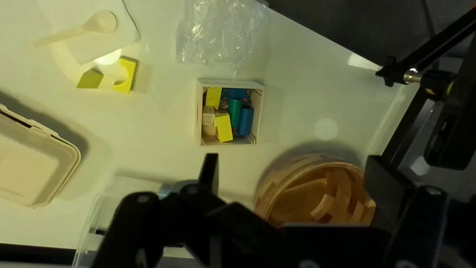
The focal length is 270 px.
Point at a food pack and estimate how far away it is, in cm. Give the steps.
Pixel: (30, 164)
Edge pixels: (6, 199), (44, 125)
Span in the image = sqrt((44 - 6)^2 + (199 - 125)^2) = 83 px
True span: about 14.2 cm
Distance = focal length * true span / span in the image = 270 * 14.2 / 83 = 46.2 cm
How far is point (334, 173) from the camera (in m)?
0.743
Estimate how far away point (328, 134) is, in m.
0.745
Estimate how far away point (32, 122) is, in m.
0.477
